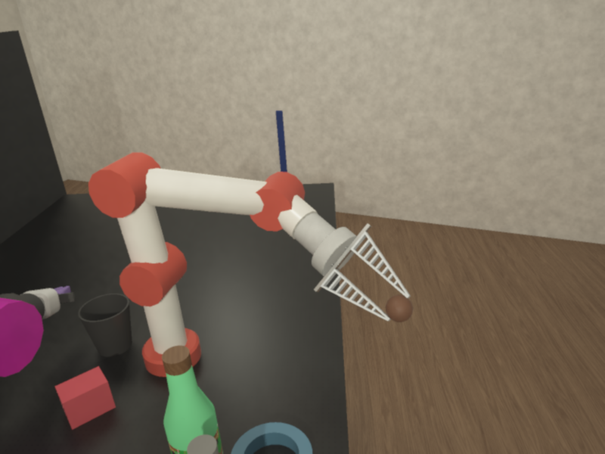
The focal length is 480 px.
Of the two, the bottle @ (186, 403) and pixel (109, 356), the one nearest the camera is the bottle @ (186, 403).
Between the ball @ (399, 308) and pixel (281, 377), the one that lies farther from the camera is pixel (281, 377).
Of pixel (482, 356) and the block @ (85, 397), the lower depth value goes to the block @ (85, 397).
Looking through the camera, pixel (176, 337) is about 82.2 cm away.
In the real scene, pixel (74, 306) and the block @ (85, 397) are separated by 36.1 cm, point to point.
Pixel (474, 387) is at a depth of 190.1 cm.
